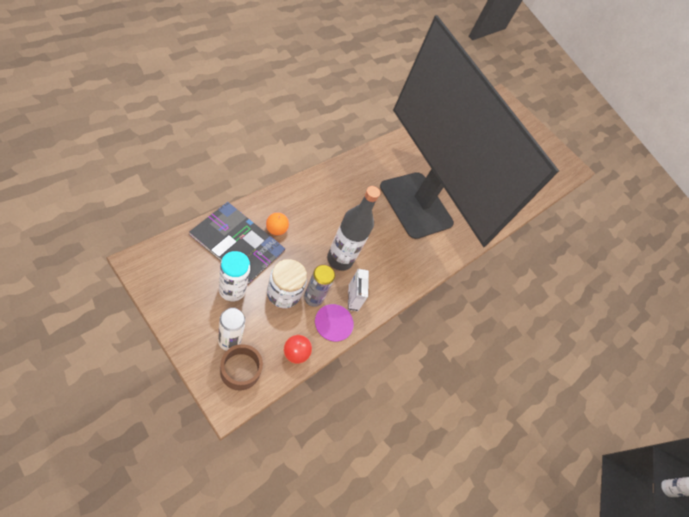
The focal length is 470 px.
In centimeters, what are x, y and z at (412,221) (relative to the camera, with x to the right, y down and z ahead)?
(20.1, -11.2, 141.0)

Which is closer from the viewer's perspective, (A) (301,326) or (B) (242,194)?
(A) (301,326)

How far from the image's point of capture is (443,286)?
7.108 feet

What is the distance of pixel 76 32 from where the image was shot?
7.776ft

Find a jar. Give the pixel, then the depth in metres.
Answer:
[233,276], 1.043 metres

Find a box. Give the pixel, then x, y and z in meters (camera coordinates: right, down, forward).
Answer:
(357, 289), at (0.033, 0.077, 1.154)

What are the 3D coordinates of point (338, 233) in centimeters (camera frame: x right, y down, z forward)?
(-1.6, -6.1, 117.8)

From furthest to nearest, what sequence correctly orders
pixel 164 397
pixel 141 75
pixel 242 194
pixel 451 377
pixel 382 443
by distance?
pixel 141 75, pixel 242 194, pixel 451 377, pixel 382 443, pixel 164 397

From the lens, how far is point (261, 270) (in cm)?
120.2

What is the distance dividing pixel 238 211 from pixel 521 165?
718 millimetres

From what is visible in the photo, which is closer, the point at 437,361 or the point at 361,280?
the point at 361,280

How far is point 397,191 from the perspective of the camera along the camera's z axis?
1453 mm

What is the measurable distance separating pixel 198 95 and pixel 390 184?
1390 millimetres

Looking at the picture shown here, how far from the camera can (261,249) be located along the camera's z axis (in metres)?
1.232

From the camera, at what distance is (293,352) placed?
1.073m

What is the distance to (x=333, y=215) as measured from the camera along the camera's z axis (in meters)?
1.359

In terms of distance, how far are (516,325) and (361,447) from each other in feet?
3.049

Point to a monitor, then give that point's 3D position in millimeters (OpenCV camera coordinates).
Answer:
(462, 146), at (301, -286, 1203)

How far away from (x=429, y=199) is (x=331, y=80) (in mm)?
1552

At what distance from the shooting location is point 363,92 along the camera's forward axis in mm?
2690
